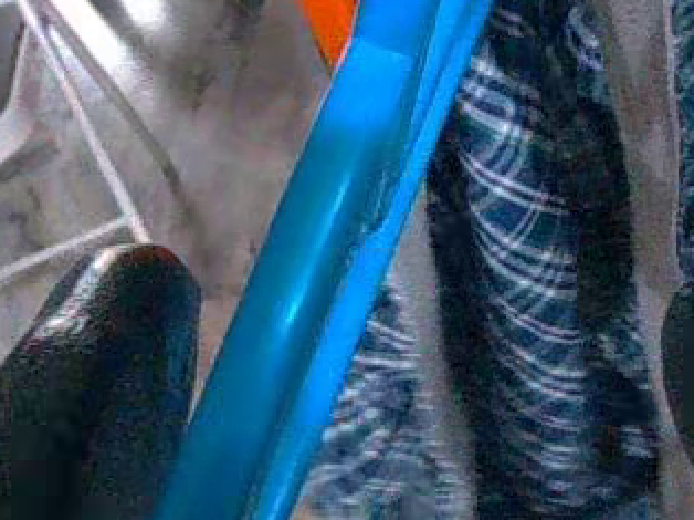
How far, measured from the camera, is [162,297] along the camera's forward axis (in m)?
0.094

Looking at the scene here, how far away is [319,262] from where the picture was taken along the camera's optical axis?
0.264 feet

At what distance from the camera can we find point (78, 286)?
89mm

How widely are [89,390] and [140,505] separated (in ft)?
0.042

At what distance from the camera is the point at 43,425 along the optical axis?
69 mm

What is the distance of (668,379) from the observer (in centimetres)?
10.3

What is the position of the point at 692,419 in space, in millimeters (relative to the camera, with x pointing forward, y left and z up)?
(97, -38, -17)

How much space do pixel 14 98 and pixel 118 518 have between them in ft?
3.326

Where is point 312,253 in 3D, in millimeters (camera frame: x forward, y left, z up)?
(81, 3, 1)

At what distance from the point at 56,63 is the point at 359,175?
44.32 inches

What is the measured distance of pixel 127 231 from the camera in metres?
1.336

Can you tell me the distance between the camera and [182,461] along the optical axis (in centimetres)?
7.5

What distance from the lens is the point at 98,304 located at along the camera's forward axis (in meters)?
0.086

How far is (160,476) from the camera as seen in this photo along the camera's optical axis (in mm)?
86

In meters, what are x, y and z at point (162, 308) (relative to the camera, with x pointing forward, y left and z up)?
(0.093, 0.019, -0.005)
